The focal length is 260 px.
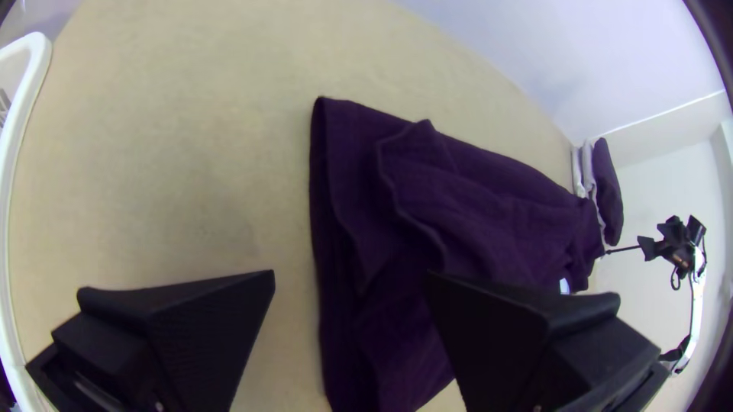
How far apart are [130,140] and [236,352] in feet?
0.393

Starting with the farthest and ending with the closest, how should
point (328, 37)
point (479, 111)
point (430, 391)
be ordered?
1. point (479, 111)
2. point (328, 37)
3. point (430, 391)

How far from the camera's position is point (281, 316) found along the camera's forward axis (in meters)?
0.127

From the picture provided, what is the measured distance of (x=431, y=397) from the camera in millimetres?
145

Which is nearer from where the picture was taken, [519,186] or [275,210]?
[275,210]

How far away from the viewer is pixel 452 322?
83mm

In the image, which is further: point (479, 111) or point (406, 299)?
point (479, 111)

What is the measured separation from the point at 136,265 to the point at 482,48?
63.9cm

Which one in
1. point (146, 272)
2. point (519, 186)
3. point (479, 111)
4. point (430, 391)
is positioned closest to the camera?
point (146, 272)

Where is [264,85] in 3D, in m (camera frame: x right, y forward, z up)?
(-0.052, 0.145, 0.078)

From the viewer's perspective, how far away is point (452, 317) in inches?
3.31

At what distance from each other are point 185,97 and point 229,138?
0.040m

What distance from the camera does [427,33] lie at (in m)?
0.254

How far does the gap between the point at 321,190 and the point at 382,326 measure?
83 millimetres

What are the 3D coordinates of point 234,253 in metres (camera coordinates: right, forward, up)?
(-0.057, 0.122, -0.021)

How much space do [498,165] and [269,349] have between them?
22.9cm

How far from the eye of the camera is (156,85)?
0.364 ft

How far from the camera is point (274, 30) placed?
0.155m

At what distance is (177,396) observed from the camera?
0.044 m

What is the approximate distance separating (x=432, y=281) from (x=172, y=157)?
138 millimetres

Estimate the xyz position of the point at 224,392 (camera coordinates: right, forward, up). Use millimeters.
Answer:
(-41, 65, -61)

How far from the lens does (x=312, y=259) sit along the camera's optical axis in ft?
0.462
